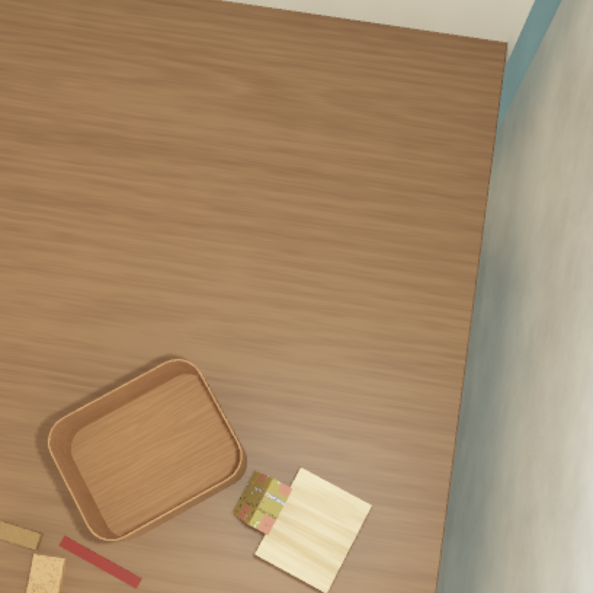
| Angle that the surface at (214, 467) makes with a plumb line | 90 degrees |
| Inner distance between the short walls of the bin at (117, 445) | 0.186 metres |
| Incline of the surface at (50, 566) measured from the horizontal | 0 degrees |
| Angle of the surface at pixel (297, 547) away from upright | 90 degrees |
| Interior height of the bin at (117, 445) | 0.097 metres |
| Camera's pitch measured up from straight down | 14 degrees |
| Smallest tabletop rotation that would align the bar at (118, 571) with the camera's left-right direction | 28 degrees |
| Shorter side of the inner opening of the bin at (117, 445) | 0.149 metres |
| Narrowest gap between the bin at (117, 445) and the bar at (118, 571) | 0.028 metres |
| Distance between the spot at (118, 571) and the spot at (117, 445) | 0.151 metres |
